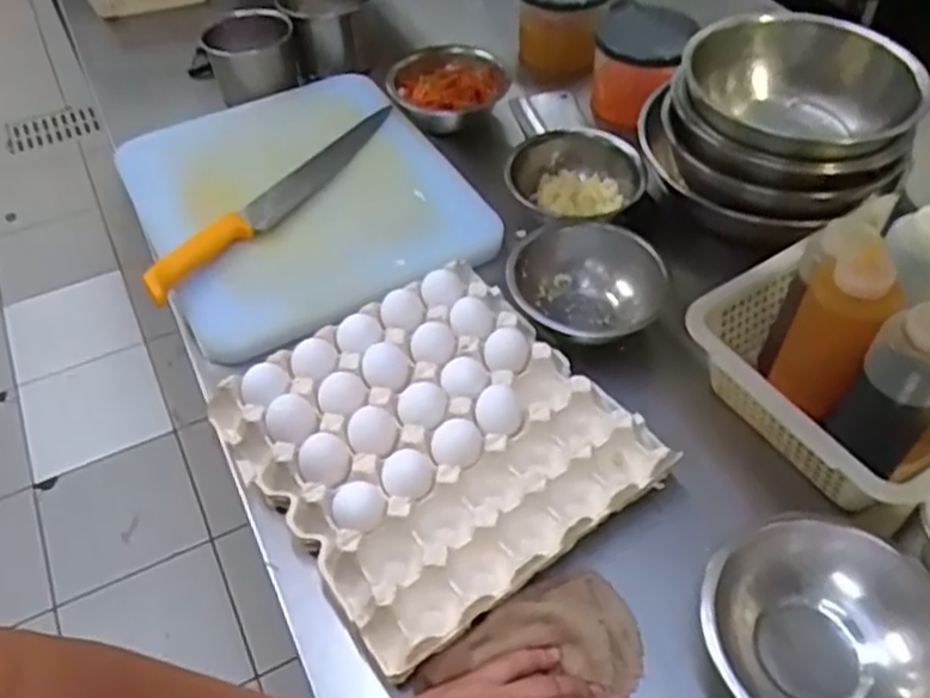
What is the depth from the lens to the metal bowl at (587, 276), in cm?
79.9
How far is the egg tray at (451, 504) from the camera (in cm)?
67.4
